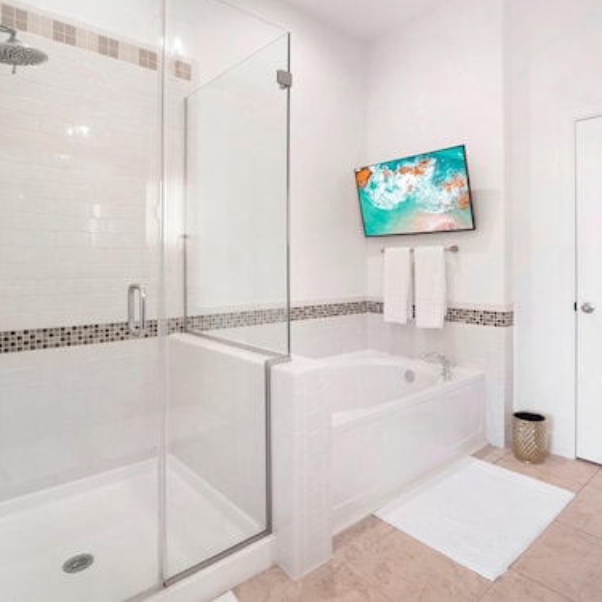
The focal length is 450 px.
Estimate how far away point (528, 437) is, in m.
2.49
